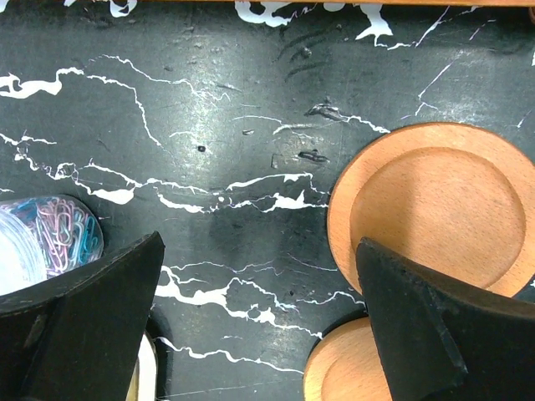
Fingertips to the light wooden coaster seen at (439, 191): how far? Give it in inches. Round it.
That's about 3 inches.
